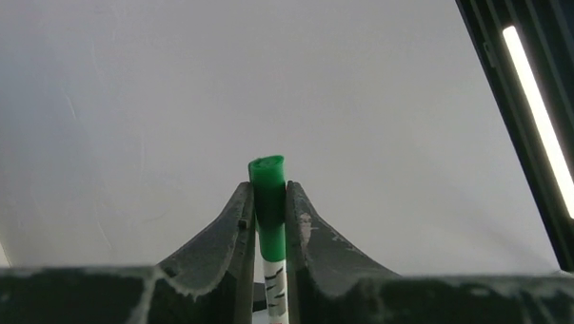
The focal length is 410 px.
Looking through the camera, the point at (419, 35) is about 0.783 m away.
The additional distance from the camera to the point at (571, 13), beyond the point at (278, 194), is 1.719 m.
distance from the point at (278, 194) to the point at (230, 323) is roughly 0.071 m
